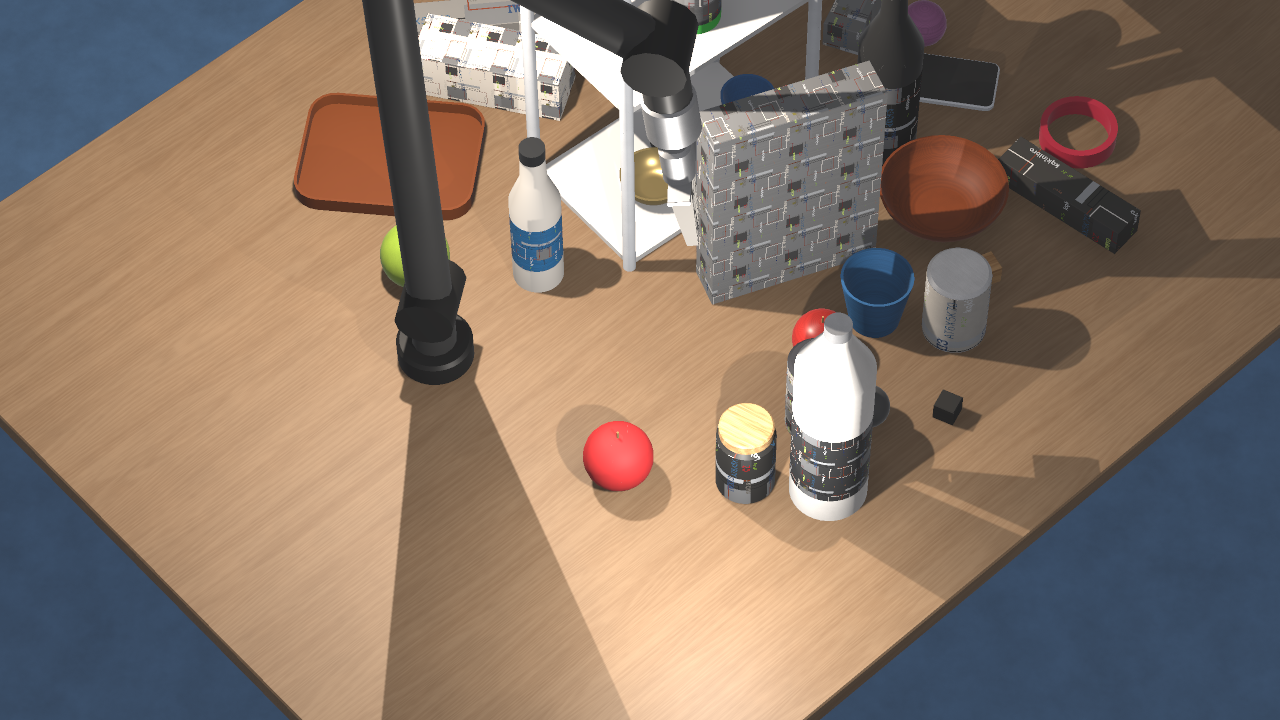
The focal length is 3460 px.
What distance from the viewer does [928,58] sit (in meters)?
4.22

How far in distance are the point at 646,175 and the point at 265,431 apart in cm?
56.2

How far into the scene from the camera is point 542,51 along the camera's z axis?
13.631ft

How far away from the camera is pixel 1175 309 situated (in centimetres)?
400.8

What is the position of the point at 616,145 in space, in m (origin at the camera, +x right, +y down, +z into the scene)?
(-0.028, -0.257, 4.147)

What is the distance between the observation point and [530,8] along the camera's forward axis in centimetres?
342.7

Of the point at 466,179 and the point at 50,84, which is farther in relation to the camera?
the point at 50,84

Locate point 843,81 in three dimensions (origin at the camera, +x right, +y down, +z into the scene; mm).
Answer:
(225, -309, 3829)

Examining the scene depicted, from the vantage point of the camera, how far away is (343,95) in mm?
4182

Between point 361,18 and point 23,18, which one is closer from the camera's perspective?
point 361,18

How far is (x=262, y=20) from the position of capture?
5.18 meters

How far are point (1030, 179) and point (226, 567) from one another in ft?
3.44

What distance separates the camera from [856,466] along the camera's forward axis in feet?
12.37

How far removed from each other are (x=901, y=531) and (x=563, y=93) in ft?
2.36

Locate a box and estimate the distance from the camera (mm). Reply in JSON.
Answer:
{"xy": [490, 66], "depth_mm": 4142}

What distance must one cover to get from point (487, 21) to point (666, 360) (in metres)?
0.53

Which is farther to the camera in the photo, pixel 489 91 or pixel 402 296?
pixel 489 91

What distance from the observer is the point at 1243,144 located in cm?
415.0

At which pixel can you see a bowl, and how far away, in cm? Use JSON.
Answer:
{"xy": [943, 188], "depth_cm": 411.0}
